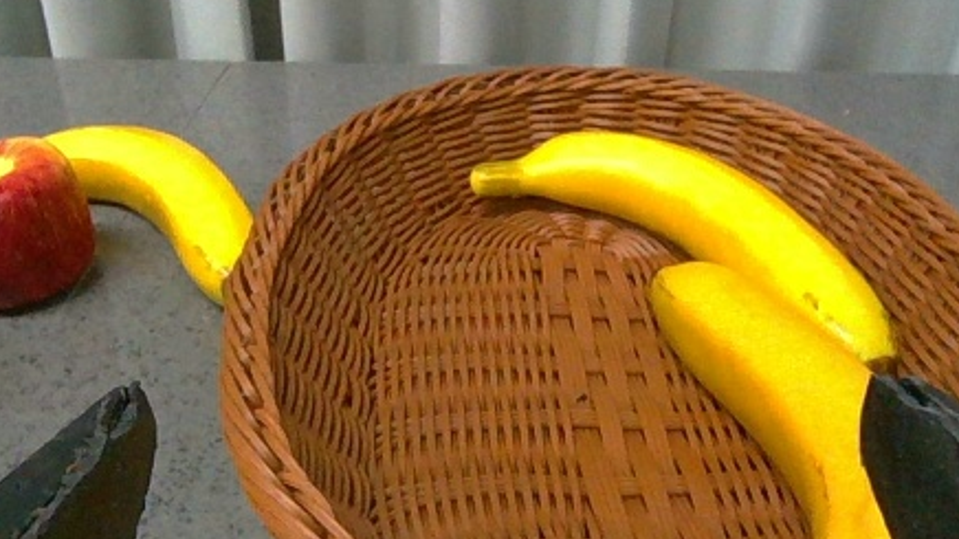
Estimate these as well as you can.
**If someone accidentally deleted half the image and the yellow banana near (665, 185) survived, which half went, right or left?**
Left.

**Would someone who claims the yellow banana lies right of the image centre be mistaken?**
No.

